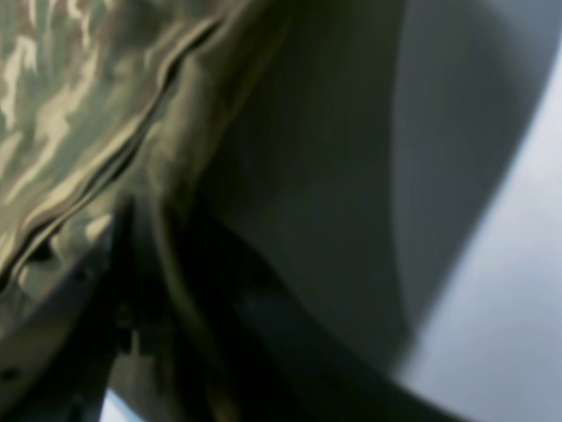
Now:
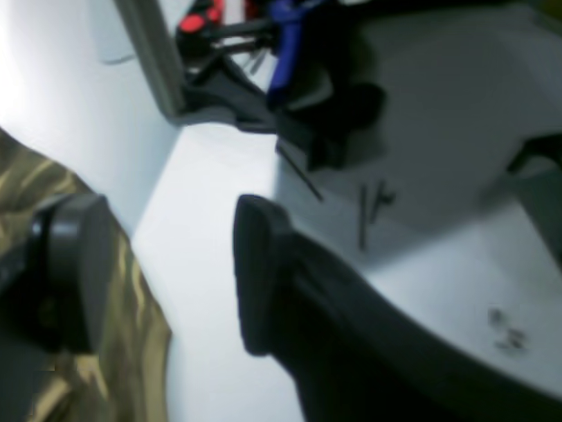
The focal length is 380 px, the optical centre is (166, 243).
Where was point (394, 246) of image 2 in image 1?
out of view
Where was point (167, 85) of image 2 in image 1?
out of view
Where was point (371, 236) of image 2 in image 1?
out of view
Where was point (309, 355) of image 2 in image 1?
on the gripper
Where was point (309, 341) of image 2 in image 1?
on the gripper
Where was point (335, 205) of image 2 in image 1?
out of view
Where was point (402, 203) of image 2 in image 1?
out of view
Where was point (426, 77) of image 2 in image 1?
out of view
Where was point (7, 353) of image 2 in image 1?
on the gripper
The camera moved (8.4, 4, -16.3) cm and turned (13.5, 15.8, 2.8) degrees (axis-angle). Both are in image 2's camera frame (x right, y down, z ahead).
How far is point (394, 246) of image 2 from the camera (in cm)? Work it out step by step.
Match in image 1: out of view, so can't triangulate
Depth by eye ≈ 24.7 cm
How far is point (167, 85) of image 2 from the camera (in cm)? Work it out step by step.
Match in image 1: out of view, so can't triangulate
Depth by eye ≈ 32.4 cm
